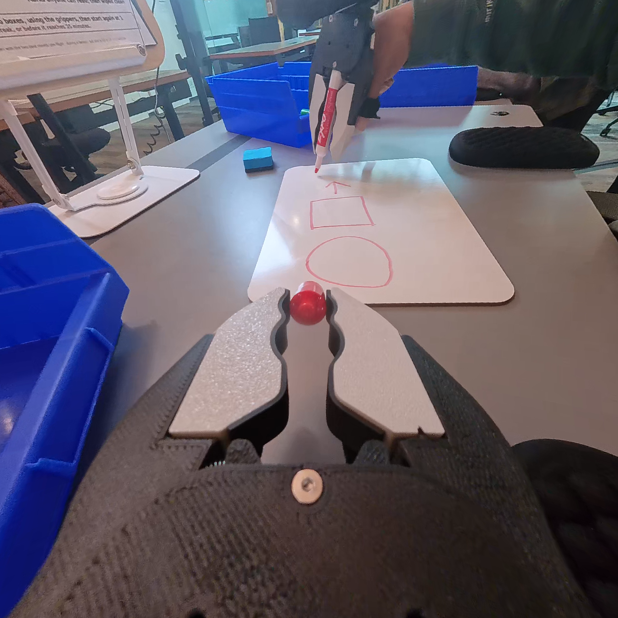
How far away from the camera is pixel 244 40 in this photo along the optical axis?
413.1cm

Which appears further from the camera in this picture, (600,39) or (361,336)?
(600,39)

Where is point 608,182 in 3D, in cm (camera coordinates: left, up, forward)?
(-190.8, 80.3, 165.2)

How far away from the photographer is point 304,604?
0.04 metres

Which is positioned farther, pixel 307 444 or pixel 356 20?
pixel 356 20

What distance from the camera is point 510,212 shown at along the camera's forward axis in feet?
0.97

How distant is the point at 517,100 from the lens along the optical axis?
706mm

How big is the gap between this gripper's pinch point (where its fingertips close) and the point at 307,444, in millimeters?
89

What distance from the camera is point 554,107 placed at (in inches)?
26.81

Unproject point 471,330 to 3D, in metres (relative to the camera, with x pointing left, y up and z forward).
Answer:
(-0.122, -0.016, 0.195)

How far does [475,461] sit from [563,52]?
45.5cm

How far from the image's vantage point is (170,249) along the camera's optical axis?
305 mm

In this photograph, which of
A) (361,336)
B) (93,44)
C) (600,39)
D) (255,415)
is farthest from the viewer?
(93,44)

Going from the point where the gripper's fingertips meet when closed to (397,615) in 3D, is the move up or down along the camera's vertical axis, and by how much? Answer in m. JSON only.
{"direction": "down", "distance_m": 0.052}

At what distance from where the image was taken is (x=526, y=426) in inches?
5.85

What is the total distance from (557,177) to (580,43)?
133 millimetres

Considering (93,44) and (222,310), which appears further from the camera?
(93,44)

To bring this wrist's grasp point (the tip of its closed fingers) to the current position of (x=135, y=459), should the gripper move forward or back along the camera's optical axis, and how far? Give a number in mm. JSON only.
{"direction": "back", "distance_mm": 87}

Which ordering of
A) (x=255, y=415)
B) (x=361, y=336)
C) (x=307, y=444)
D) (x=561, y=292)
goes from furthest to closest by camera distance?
(x=561, y=292)
(x=307, y=444)
(x=361, y=336)
(x=255, y=415)

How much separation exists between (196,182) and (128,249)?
0.19 m

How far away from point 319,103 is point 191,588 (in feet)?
1.50

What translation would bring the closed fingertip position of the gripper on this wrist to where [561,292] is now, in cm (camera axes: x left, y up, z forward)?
(-20.6, 0.4, 6.7)

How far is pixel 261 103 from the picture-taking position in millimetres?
508

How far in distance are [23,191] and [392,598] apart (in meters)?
2.18

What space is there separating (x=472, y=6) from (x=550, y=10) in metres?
0.07

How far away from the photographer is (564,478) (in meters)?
0.12

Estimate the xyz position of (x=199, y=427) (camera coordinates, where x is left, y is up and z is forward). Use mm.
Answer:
(27, -29, 64)
